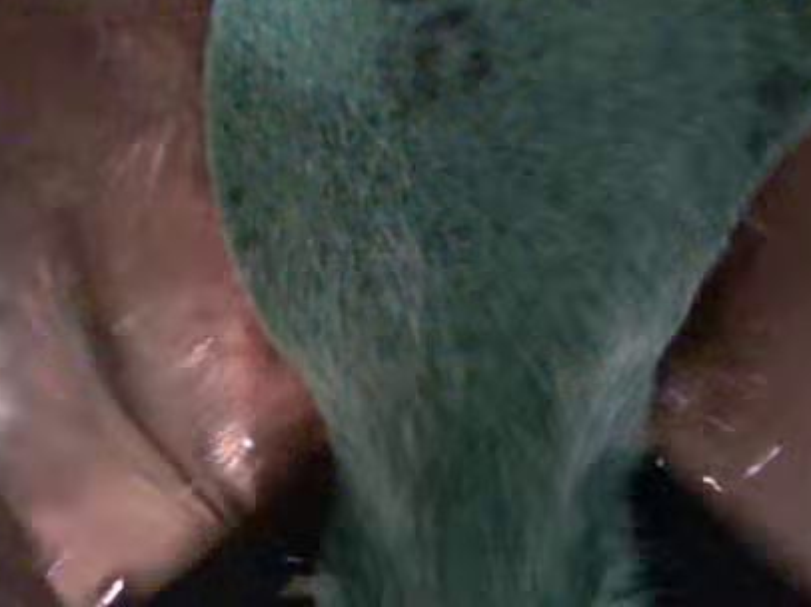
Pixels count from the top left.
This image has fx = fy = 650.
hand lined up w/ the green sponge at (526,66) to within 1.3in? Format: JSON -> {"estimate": false}
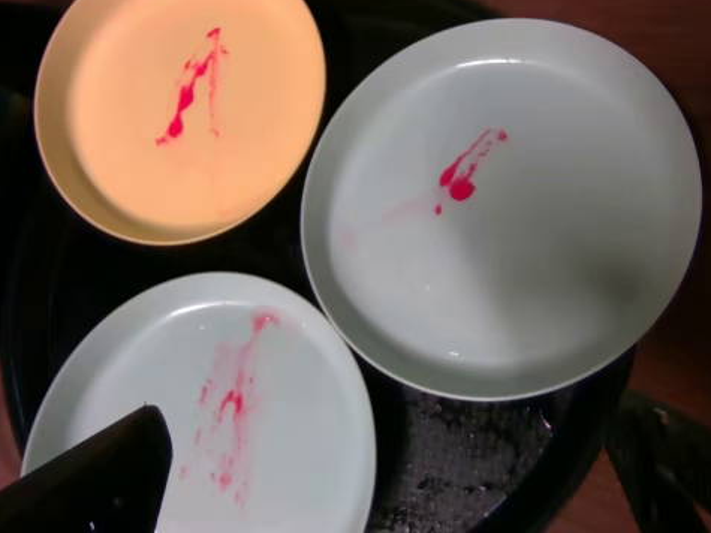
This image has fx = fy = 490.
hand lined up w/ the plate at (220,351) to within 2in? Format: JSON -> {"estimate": false}
